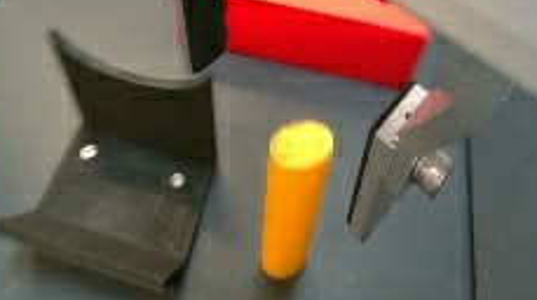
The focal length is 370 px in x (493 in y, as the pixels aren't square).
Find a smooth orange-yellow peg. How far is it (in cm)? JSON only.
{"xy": [298, 151], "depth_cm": 18.7}
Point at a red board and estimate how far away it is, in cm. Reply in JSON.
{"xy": [287, 3], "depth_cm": 32.0}
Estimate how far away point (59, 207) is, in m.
0.273
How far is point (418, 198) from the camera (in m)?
0.302
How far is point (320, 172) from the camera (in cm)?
19.0
